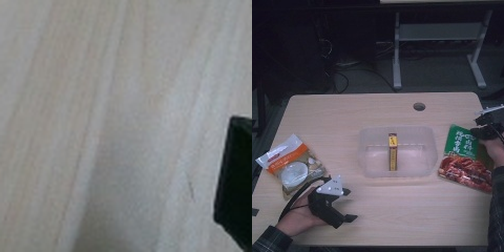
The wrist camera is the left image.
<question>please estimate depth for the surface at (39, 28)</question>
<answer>It's 14.6 cm away.</answer>
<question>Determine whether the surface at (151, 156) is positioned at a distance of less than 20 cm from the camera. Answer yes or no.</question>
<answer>Yes</answer>
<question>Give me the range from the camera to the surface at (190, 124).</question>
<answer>Maybe 14.9 cm.</answer>
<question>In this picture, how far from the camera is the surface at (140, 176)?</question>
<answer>Maybe 13.8 cm.</answer>
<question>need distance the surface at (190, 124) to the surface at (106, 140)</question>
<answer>Approximately 2.6 cm.</answer>
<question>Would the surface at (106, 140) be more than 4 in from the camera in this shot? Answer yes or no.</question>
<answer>Yes</answer>
